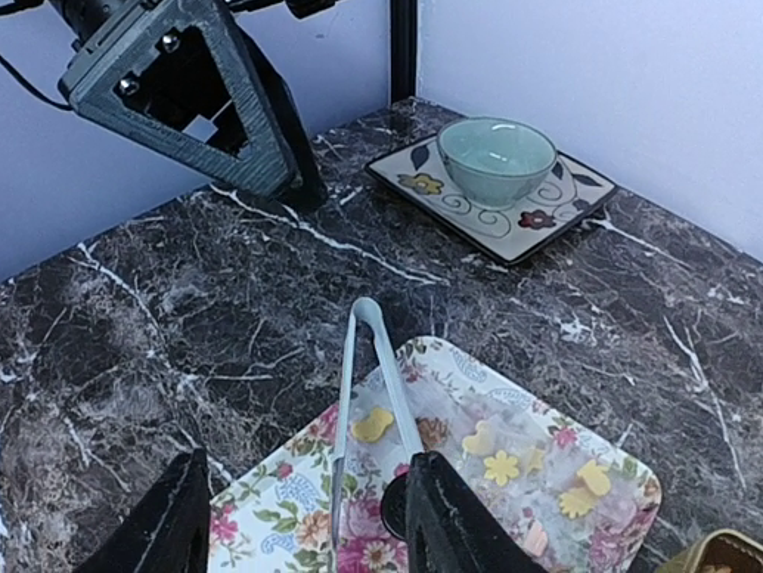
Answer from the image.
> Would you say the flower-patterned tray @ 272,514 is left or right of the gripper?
left
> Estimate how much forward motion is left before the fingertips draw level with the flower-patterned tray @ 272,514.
~4 in
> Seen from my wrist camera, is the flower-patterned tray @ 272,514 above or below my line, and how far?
7 in down
